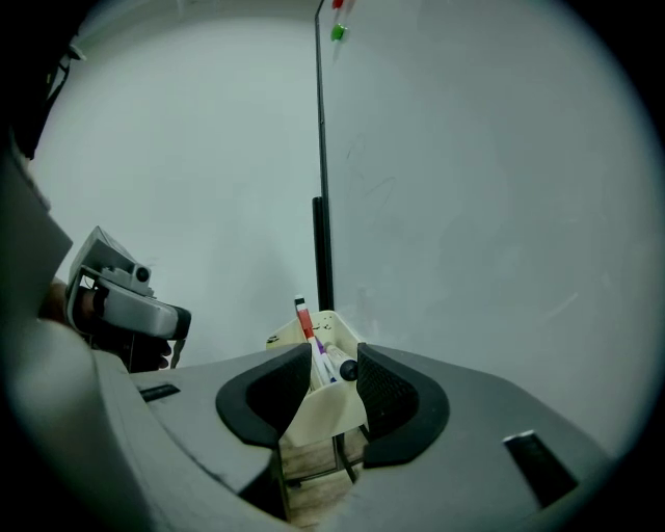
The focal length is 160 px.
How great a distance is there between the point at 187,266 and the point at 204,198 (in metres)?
0.27

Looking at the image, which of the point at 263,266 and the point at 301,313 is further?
the point at 263,266

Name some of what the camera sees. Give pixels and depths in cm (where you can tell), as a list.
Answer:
- black cap (349,370)
- tray (328,413)
- red-capped marker (303,315): 18.6 cm

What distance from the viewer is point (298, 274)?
2.119ft

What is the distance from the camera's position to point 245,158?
503 mm

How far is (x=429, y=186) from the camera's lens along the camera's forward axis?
0.06m

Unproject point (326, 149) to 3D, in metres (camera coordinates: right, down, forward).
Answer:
(-0.009, -0.157, 0.185)

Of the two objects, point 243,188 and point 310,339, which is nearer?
point 310,339

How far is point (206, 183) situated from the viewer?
46.2cm

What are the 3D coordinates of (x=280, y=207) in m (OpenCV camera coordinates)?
(-0.211, -0.225, 0.582)

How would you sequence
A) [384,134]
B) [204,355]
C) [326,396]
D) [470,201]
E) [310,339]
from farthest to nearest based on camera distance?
[204,355] > [310,339] > [326,396] > [384,134] > [470,201]

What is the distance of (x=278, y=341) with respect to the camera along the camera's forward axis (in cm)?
19.8

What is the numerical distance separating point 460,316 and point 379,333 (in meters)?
0.07

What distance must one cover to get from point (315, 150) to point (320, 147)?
0.52 meters

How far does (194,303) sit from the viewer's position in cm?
49.5

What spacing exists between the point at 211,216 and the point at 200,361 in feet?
2.07

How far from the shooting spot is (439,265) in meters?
0.07

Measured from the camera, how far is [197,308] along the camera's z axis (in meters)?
0.50
